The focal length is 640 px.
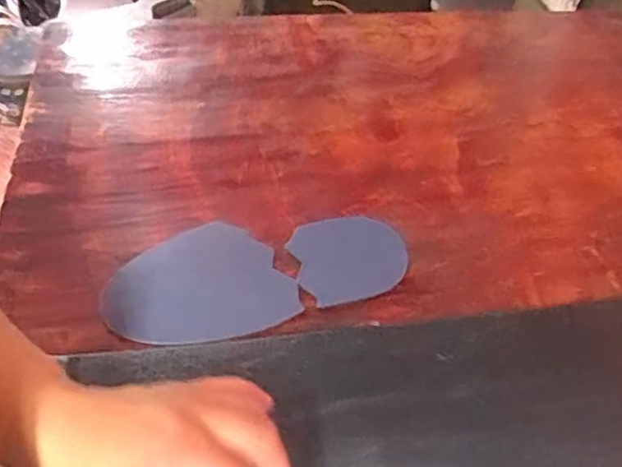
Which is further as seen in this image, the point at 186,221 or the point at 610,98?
the point at 610,98

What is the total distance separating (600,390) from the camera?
1.269 feet

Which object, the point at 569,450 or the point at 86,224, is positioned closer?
the point at 569,450

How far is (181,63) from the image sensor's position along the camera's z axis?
632 mm

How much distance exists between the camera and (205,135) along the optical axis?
21.75 inches

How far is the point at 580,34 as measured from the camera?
2.215 ft

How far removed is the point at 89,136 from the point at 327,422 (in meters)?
0.33

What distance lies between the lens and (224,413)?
0.983ft

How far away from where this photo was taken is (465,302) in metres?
0.43

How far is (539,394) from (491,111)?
0.29 m

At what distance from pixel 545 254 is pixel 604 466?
0.16 metres

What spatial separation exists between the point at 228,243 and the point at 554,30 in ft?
1.49

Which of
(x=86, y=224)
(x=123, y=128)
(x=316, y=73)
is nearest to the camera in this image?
(x=86, y=224)

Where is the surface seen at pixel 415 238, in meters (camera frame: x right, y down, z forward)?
(0.077, 0.003, 0.472)

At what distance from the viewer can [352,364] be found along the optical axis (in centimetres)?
39.4

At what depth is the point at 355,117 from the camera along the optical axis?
1.890ft

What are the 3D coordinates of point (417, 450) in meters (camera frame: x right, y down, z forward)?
(0.061, 0.123, 0.363)

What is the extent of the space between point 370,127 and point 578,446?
311 mm

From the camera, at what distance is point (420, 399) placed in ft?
1.25

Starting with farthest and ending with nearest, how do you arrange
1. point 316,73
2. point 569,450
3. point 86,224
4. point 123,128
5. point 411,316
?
point 316,73
point 123,128
point 86,224
point 411,316
point 569,450

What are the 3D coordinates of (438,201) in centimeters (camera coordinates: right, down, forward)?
(10.0, -2.5, 50.0)

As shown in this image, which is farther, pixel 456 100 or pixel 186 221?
pixel 456 100
